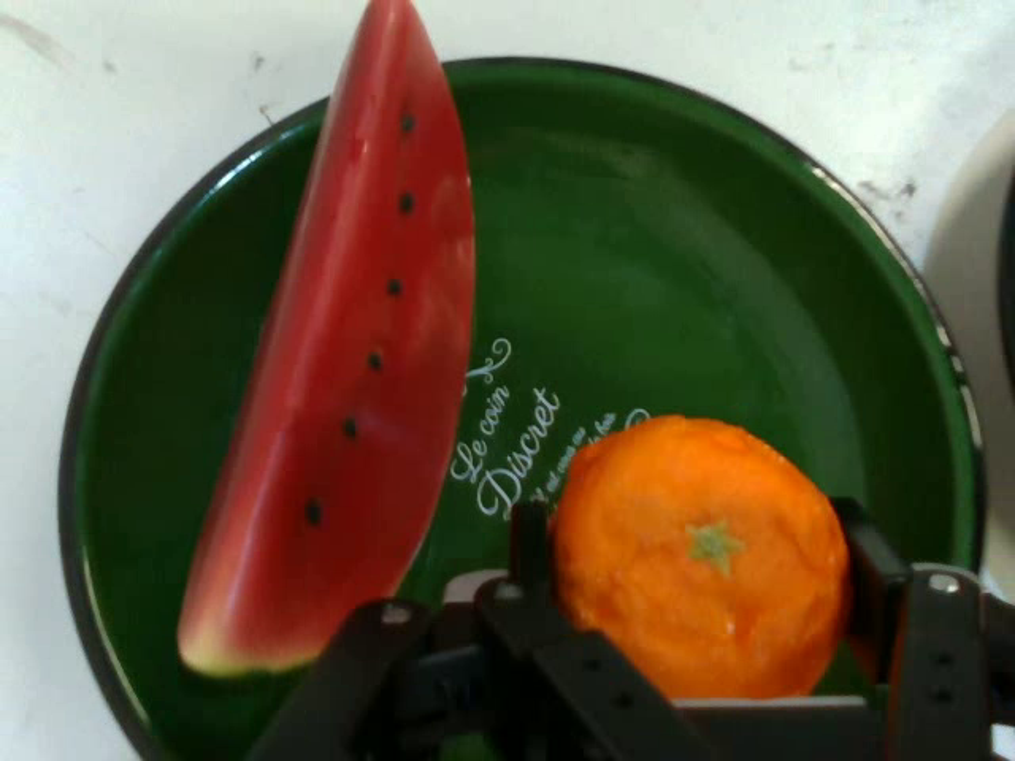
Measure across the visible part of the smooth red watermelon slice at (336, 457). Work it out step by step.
Real span ≈ 14.5 cm
Edge pixels: (273, 670), (448, 85)
Span in the image = √((448 − 273)² + (670 − 85)²) = 611 px
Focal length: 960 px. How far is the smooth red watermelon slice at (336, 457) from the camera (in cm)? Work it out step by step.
Distance from the camera = focal length × real span / span in the image = 960 × 14.5 / 611 = 22.8 cm
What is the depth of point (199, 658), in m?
0.178
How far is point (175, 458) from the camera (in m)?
0.258
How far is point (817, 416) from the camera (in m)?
0.262
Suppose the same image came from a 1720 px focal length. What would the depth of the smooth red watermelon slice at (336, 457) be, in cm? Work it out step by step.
Distance from the camera = focal length × real span / span in the image = 1720 × 14.5 / 611 = 40.8 cm
